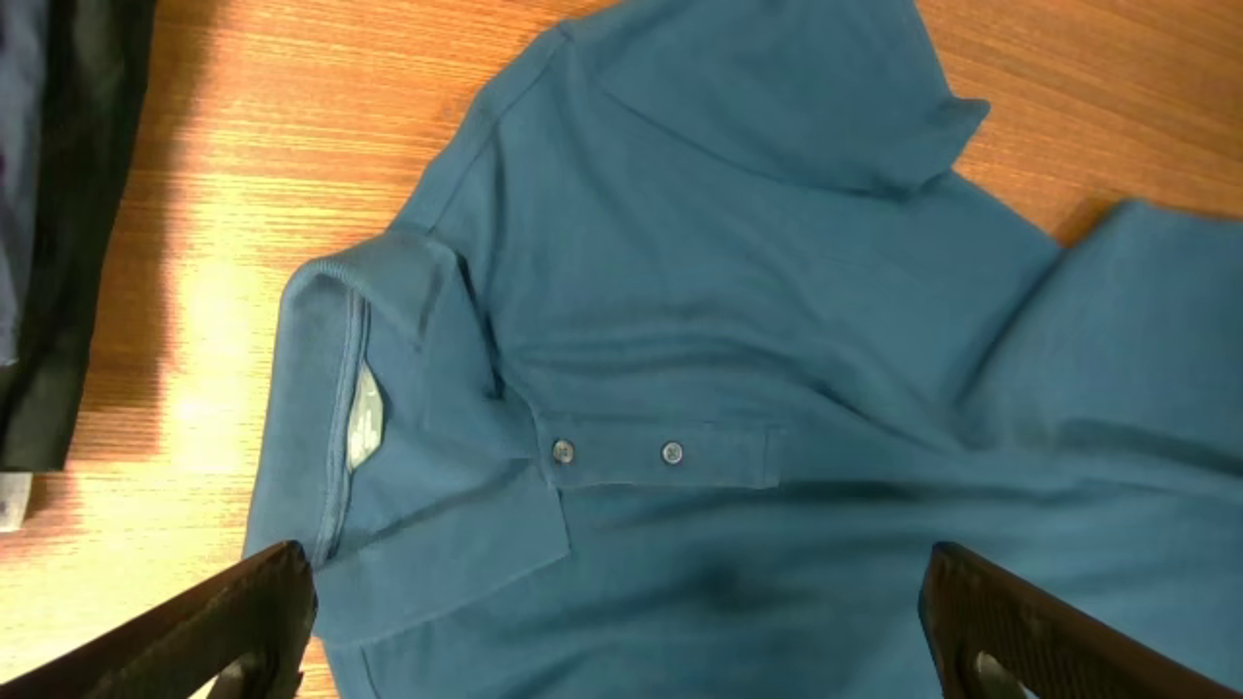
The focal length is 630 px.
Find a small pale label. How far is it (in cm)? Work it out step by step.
Pixel: (369, 404)
Edges: (363, 461), (369, 368)
Apparent span = √((369 - 363)² + (461 - 368)²) = 93 px
Actual span ≈ 4.5 cm
Distance from the camera = focal length × actual span / apparent span = 630 × 4.5 / 93 = 30.5 cm
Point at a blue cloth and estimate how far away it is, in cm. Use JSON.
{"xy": [692, 268], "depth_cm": 34.8}
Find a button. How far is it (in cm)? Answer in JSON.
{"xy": [671, 453], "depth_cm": 34.2}
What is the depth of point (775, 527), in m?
0.358
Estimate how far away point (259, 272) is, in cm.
29.1
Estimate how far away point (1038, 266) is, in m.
0.414
